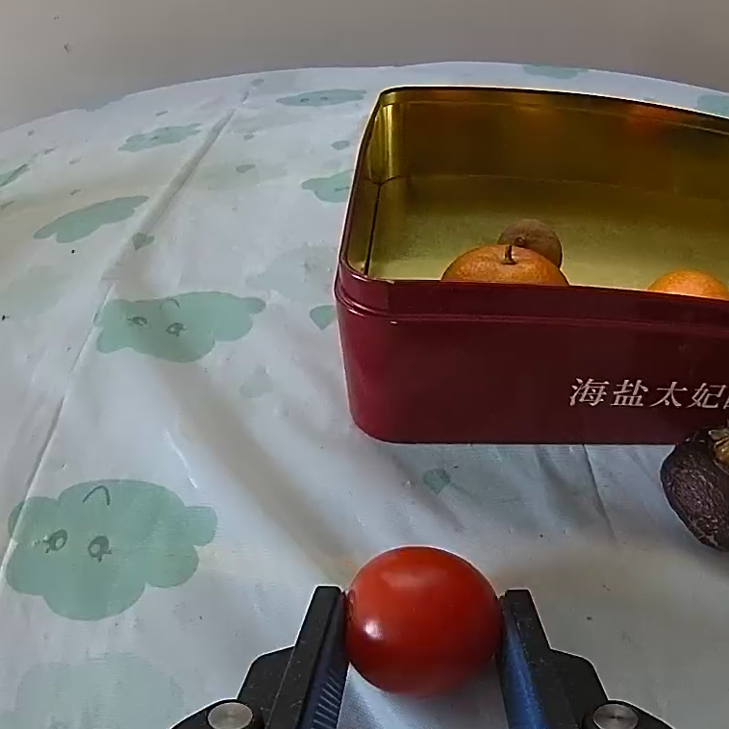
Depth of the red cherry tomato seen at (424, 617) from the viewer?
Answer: 0.100m
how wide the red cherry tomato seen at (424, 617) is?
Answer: 0.028m
